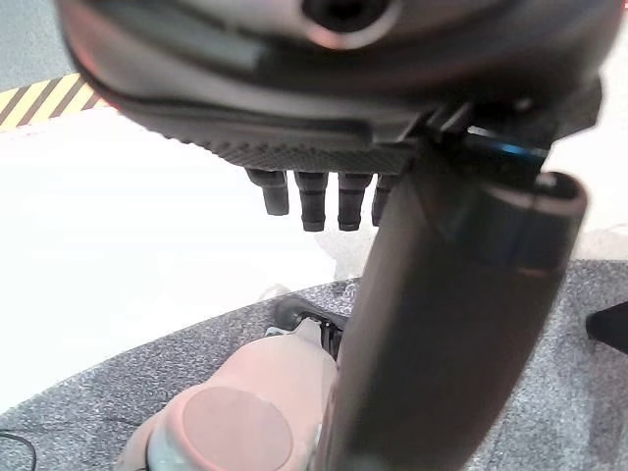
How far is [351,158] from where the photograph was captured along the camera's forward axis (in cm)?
7.2

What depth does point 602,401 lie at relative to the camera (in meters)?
0.48

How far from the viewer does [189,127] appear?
2.46 inches

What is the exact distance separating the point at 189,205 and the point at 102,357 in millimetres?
276

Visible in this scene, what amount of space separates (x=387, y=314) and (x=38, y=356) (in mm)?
640

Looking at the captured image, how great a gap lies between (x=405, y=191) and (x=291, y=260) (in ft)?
1.46

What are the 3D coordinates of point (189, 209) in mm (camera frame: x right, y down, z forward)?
(-233, -65, 508)

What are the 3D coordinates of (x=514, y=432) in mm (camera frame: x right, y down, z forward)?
(296, 291, 470)

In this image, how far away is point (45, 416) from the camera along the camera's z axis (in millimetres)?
449

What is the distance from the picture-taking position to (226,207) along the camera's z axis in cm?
50.8

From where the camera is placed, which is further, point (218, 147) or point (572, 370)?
point (572, 370)

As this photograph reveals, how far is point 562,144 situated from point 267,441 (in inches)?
26.33

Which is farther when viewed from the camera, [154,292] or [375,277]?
[154,292]

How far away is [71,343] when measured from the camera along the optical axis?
0.47 meters

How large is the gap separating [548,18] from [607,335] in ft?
1.95

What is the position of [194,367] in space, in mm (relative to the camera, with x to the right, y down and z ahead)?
(-207, 188, 469)

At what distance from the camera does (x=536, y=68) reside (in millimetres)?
50

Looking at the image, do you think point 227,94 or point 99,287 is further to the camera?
point 99,287

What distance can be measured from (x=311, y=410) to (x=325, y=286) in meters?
0.31

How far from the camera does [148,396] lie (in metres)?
0.46

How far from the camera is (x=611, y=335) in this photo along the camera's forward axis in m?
0.45
